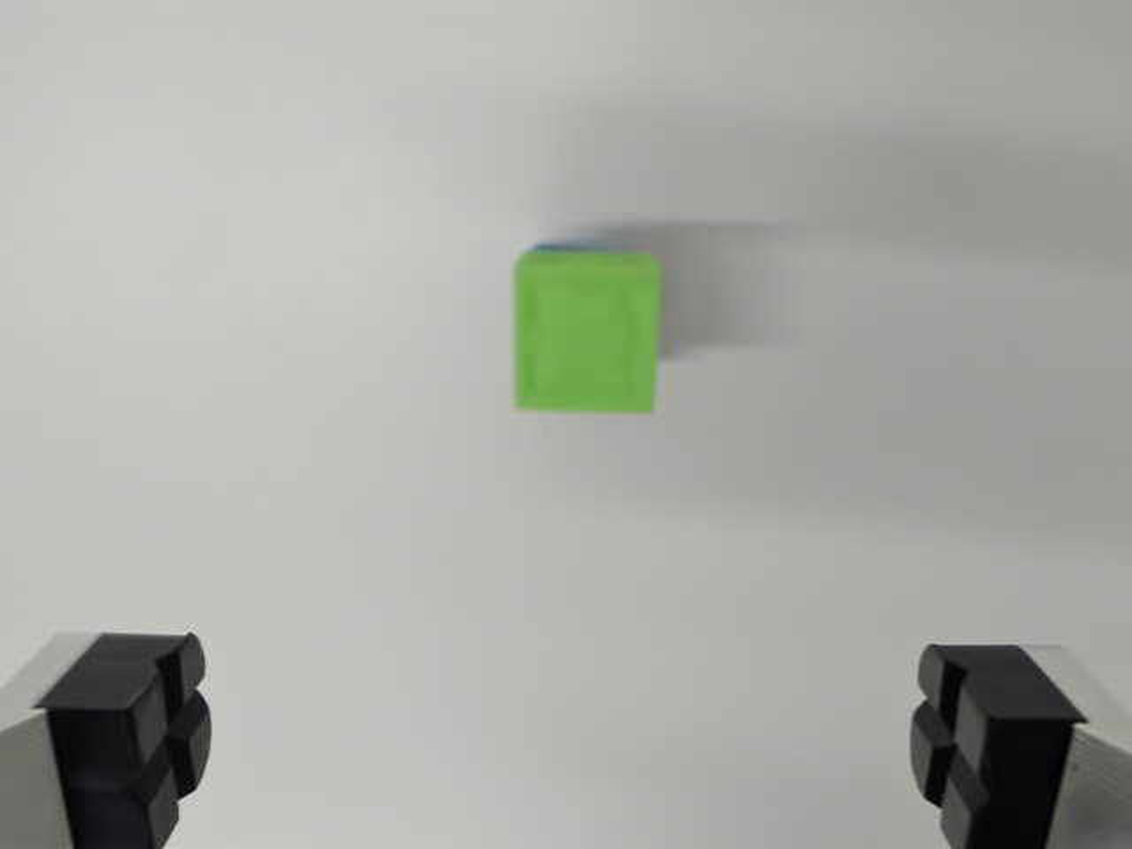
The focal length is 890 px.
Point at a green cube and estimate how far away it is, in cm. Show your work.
Location: (588, 308)
Opposite edges: (517, 330), (658, 330)
Span in pixels = 658 − 517 = 141 px
Physical span ≈ 5.2 cm
Depth = focal length × physical span ÷ span in pixels = 890 × 5.2 ÷ 141 = 32.8 cm
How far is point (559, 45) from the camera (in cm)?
39.8
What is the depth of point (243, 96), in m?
0.406
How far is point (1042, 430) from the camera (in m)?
0.445
